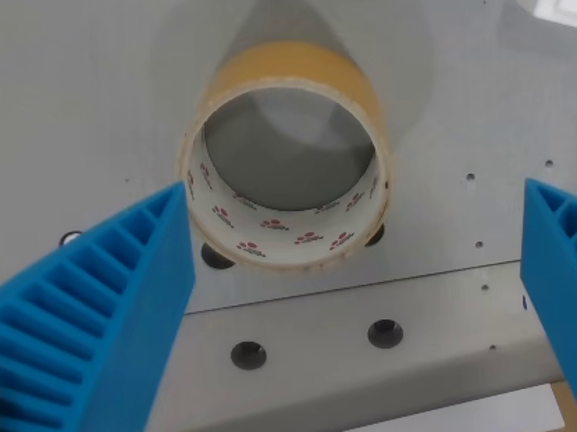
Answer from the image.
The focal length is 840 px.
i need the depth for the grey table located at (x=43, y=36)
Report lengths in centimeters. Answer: about 36.3 cm
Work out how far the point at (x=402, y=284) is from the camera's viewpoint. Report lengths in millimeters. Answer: about 411 mm
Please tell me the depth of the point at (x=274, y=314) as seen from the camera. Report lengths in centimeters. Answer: about 42.3 cm
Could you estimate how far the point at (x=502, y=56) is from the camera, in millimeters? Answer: about 356 mm
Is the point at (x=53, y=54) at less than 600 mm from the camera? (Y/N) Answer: Y
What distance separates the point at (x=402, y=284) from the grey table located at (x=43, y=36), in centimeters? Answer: about 19.8 cm
